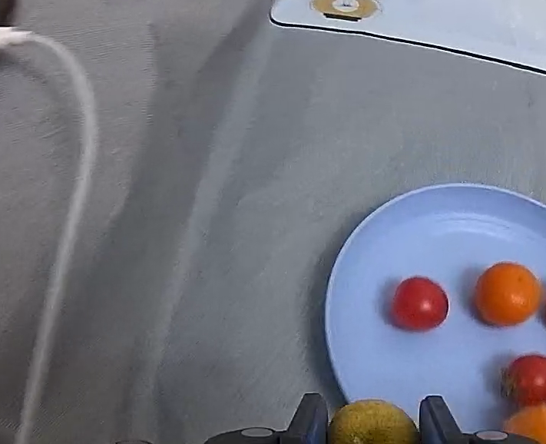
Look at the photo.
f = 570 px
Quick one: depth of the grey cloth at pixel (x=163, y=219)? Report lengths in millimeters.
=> It's about 322 millimeters away.
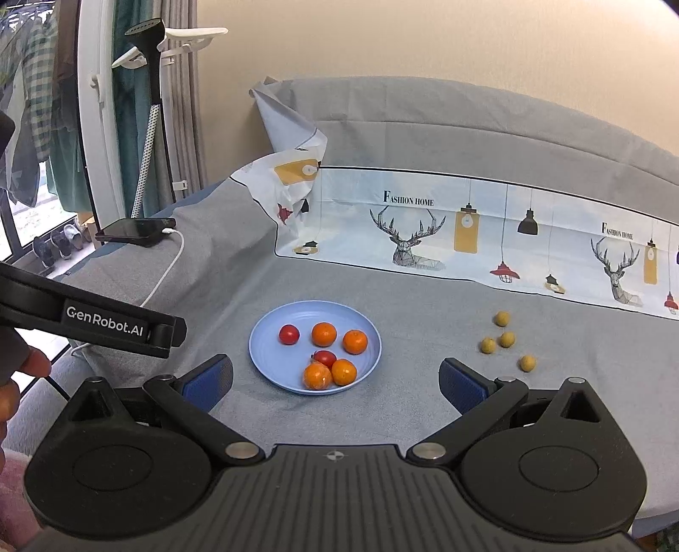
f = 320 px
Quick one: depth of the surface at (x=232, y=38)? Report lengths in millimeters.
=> It's about 819 millimeters away.
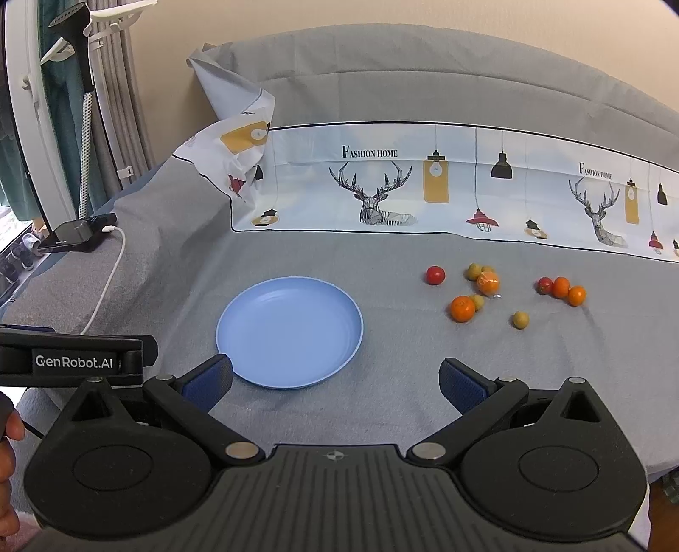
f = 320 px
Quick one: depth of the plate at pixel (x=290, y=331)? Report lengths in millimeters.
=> It's about 430 millimeters away.
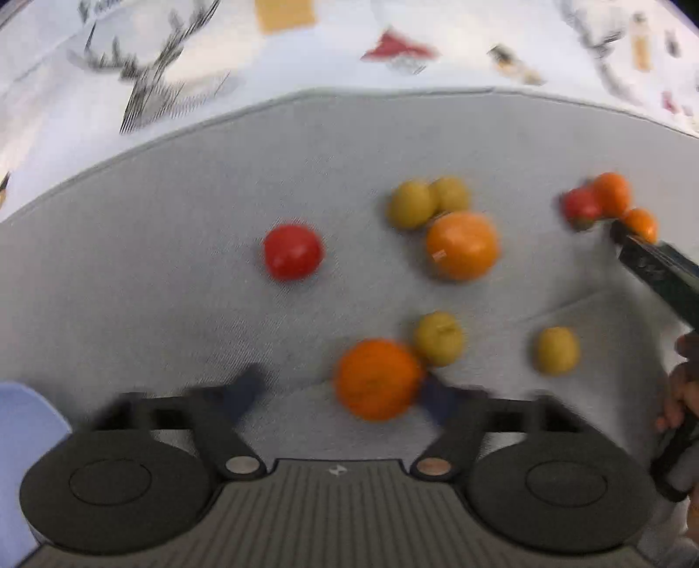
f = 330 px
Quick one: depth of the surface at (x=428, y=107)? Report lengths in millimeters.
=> It's about 218 millimeters away.
